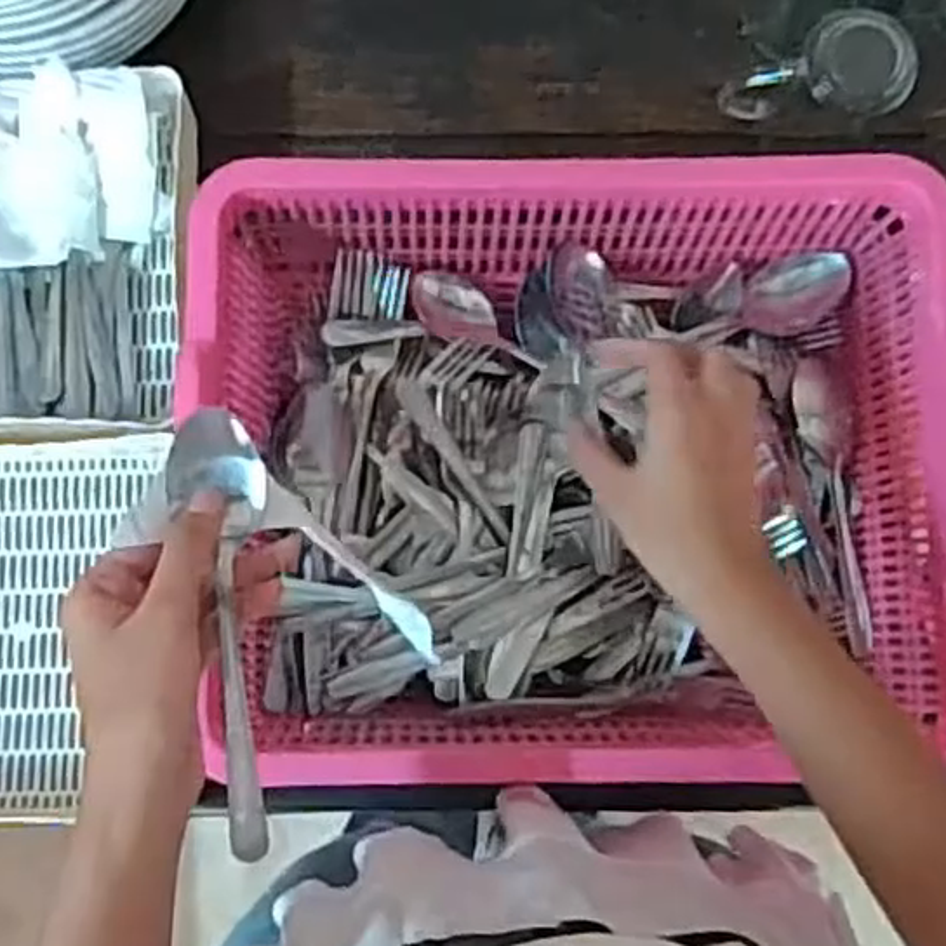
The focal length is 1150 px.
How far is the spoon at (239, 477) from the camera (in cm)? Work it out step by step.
Edge pixels: (230, 413), (230, 848)
Actual span across the view ~ 17.2 cm
Span in the image = 848 - 413 = 435 px
Distance = focal length * actual span / span in the image = 1150 * 17.2 / 435 = 45.5 cm
